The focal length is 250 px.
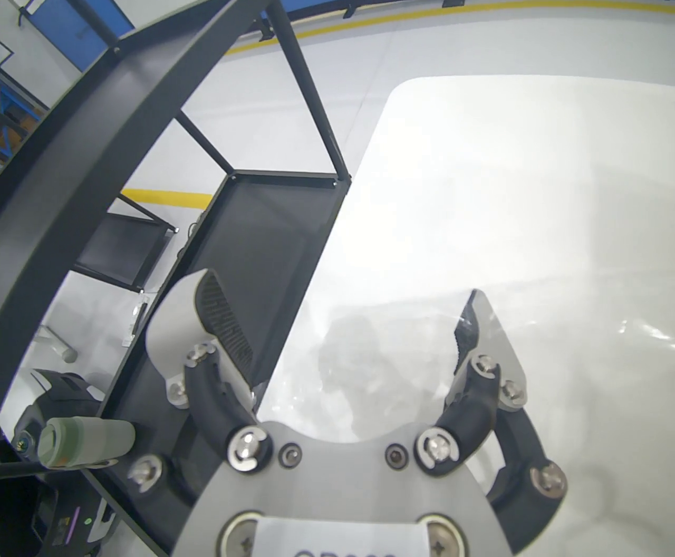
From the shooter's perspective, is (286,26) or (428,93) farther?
(286,26)

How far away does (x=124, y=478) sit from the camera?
0.47m

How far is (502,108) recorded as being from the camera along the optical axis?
22.5cm

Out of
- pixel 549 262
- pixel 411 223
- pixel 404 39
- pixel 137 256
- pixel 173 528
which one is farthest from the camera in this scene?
pixel 404 39

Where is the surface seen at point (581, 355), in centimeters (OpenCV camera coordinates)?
(14.2, 4.6, 14.1)

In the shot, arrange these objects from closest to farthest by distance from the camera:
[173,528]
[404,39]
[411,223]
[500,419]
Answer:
[173,528]
[500,419]
[411,223]
[404,39]

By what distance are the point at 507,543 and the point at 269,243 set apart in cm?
58.6

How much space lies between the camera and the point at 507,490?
0.06m

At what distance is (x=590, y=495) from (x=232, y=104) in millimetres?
2240

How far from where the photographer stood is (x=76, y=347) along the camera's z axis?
122.4 cm

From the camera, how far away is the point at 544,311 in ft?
0.51

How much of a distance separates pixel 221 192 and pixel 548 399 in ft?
2.54

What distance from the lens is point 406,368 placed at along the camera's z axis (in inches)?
6.61

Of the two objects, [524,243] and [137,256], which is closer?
[524,243]

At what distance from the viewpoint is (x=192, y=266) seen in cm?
63.4

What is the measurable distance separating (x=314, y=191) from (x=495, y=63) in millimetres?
1315

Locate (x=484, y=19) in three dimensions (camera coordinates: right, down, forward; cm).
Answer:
(81.0, -150.4, 131.7)

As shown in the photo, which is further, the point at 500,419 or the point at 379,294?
the point at 379,294

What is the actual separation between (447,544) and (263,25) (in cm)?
284.3

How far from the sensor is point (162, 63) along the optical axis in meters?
0.30

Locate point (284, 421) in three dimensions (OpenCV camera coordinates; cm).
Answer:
(-4.2, 10.2, 17.6)

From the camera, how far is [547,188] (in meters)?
0.18

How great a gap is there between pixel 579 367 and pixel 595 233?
94mm
